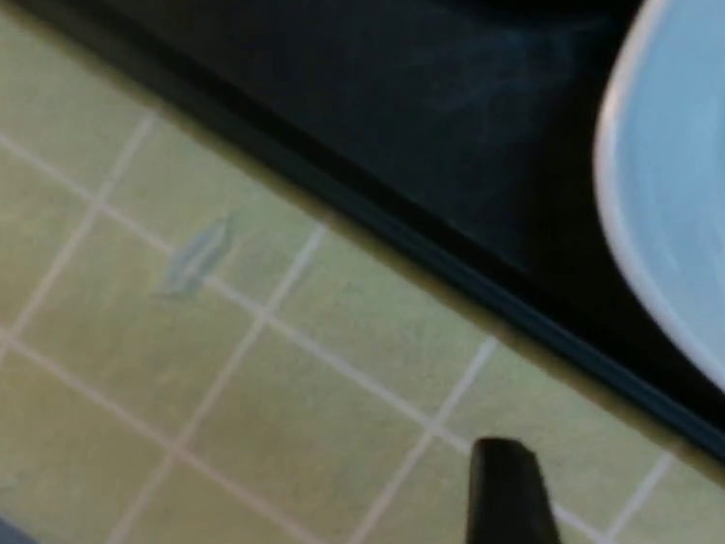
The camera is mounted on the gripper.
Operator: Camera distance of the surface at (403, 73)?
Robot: 8 inches from the camera.
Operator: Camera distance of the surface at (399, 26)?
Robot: 8 inches from the camera.
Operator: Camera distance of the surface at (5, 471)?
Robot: 9 inches from the camera.
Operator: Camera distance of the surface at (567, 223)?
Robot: 8 inches from the camera.
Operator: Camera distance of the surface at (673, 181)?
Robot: 8 inches from the camera.
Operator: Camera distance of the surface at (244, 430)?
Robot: 8 inches from the camera.
